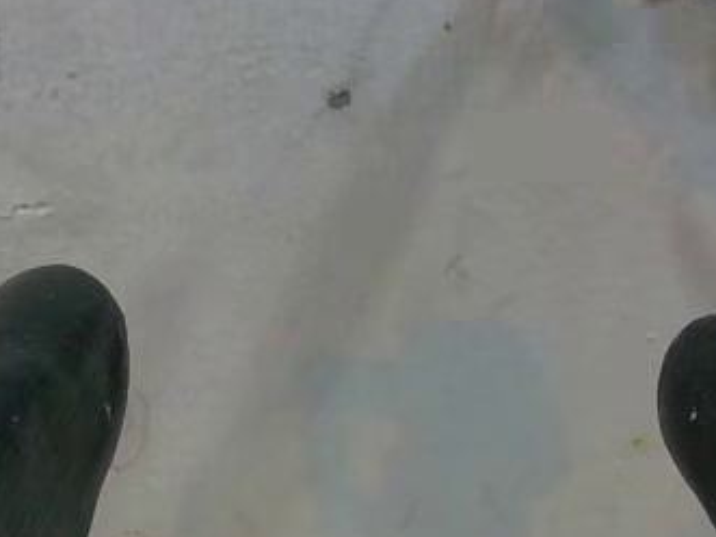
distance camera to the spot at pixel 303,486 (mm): 379
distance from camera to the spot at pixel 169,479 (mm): 361
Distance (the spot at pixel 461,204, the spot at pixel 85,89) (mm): 140
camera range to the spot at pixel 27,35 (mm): 270
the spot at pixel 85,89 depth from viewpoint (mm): 281
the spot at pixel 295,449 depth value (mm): 368
